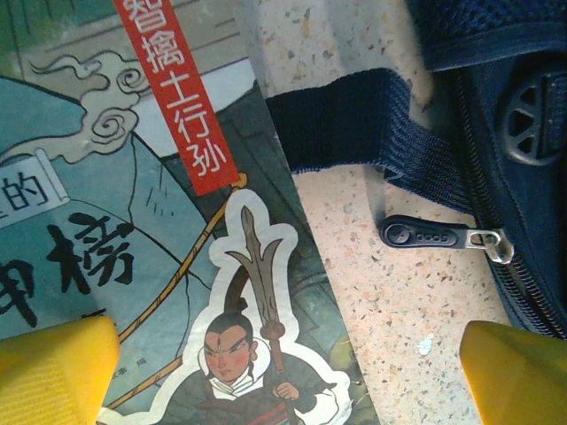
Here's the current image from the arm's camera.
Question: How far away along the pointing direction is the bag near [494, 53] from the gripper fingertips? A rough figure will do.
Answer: Around 0.05 meters

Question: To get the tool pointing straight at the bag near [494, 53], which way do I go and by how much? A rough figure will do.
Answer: 0.06 meters right, 0.07 meters up

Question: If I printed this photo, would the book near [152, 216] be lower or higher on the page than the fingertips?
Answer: Higher

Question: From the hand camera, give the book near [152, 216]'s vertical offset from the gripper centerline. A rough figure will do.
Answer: 0.03 meters up

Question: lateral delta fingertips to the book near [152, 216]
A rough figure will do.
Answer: 0.04 meters left

